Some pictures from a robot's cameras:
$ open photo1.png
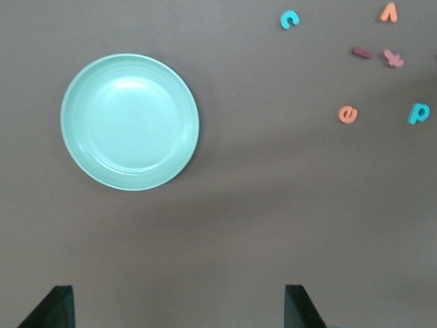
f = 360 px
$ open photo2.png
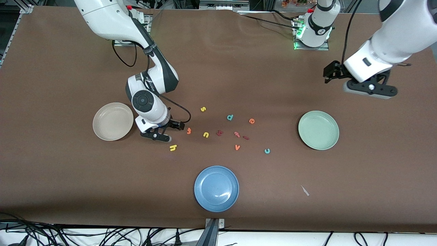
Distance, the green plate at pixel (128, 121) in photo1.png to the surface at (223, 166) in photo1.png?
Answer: Approx. 15.8 cm.
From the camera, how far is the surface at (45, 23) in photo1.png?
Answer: Approx. 48.9 cm.
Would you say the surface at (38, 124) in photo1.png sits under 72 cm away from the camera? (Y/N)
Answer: Y.
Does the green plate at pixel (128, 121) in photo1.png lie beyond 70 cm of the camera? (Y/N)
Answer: N.
